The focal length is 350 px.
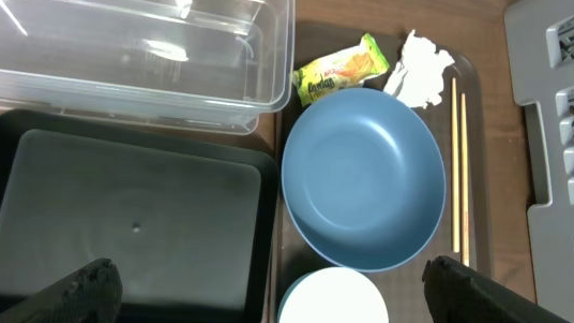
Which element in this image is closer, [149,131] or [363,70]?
[149,131]

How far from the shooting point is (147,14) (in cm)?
37.9

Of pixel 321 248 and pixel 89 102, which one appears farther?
pixel 321 248

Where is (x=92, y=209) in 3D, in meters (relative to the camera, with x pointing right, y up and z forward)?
(-0.194, -0.048, 0.338)

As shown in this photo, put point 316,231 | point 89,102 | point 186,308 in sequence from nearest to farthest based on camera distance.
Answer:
point 89,102 → point 186,308 → point 316,231

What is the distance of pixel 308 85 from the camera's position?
42.1 centimetres

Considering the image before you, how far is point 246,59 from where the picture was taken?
411mm

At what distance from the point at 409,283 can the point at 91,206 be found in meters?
0.374

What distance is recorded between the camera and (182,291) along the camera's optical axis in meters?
0.354

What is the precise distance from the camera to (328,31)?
17.75 inches

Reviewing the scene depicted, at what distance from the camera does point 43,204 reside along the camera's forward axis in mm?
324

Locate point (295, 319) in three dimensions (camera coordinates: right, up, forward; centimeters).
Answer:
(0.8, -16.5, 36.8)

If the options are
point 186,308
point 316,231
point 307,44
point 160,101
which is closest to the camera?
point 160,101

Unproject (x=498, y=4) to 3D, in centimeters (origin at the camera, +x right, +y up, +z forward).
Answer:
(33.8, 25.1, 56.1)

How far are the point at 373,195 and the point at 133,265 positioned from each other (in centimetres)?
28.0

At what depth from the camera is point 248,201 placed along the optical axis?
389 mm

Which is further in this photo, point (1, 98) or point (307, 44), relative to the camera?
point (307, 44)

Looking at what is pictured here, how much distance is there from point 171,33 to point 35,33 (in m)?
0.138

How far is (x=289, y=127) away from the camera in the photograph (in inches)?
16.42

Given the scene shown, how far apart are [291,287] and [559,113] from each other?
0.428 metres

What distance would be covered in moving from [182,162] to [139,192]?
0.053m

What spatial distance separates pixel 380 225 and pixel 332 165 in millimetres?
91

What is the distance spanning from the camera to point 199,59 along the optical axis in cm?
39.3
